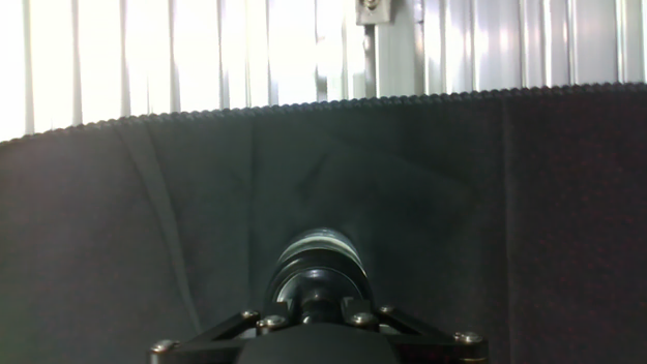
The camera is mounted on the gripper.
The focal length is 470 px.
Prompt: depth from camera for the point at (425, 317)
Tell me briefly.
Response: That's 14.8 inches.

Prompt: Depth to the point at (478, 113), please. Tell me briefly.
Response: That's 14.8 inches.

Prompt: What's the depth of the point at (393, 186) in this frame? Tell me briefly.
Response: That's 14.9 inches.

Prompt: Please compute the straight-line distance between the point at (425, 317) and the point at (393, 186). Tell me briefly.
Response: Close to 4.3 inches.

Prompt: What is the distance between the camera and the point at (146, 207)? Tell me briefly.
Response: 15.3 inches, roughly.

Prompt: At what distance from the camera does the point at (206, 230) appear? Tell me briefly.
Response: Estimated at 15.2 inches.

